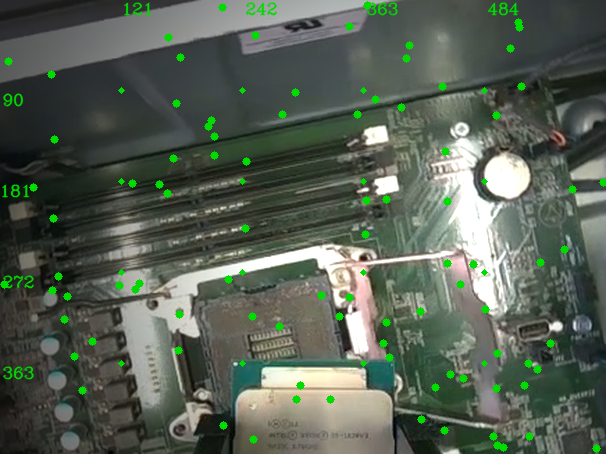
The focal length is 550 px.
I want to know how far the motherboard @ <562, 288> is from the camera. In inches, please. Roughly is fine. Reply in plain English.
Close to 10 inches.

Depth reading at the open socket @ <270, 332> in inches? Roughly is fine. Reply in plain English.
About 9 inches.

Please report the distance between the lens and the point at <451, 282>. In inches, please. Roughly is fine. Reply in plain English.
Around 10 inches.

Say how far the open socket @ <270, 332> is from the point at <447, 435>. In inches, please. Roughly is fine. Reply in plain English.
Best guess: 4 inches.

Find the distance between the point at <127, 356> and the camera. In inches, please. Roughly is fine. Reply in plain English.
9 inches from the camera.

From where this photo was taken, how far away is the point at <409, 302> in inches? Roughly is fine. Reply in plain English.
About 10 inches.

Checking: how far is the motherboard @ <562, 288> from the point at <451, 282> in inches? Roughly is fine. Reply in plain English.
It comes to 2 inches.

